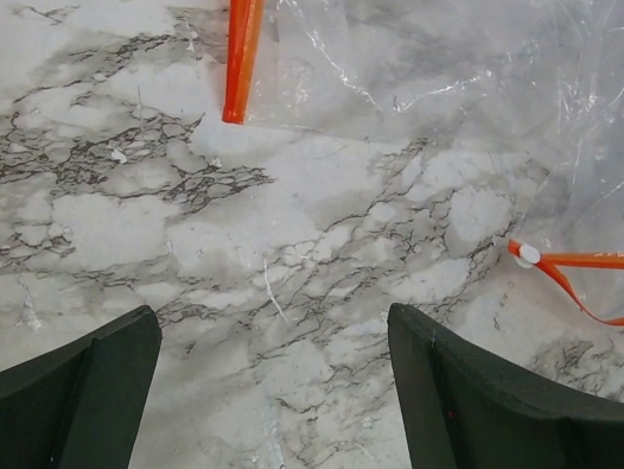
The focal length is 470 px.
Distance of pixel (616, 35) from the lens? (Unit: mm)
516
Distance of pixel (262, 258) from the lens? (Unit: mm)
279
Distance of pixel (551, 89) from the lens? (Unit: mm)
444
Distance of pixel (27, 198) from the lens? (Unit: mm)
230
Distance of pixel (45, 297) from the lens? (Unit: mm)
223
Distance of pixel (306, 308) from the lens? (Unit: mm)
285
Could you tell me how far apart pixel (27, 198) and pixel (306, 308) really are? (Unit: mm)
164
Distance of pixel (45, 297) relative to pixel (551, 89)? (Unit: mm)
449
